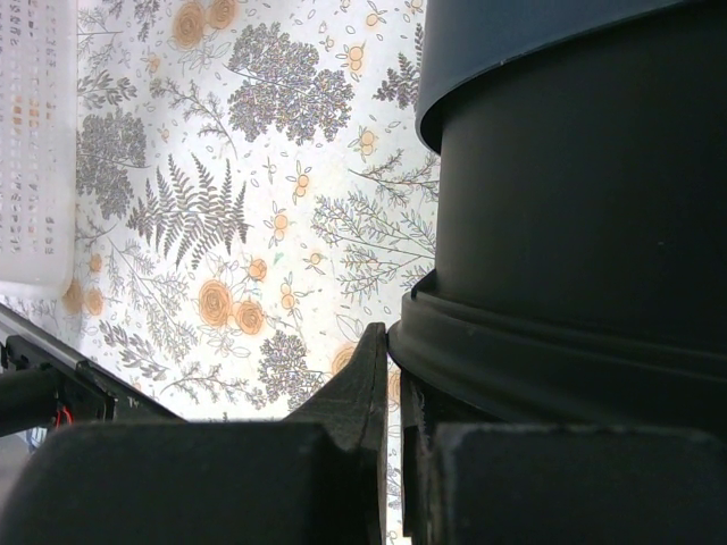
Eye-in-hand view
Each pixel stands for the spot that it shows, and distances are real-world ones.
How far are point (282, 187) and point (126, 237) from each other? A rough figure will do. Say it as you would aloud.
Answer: twenty centimetres
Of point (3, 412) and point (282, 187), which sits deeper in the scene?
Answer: point (3, 412)
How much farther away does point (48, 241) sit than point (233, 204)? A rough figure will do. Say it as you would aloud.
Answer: eleven centimetres
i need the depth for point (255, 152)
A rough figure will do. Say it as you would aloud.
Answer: thirty-nine centimetres
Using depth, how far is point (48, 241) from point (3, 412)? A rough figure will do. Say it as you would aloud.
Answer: seventeen centimetres
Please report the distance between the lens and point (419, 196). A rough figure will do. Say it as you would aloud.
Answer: thirty-two centimetres
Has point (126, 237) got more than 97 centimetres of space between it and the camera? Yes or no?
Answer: no
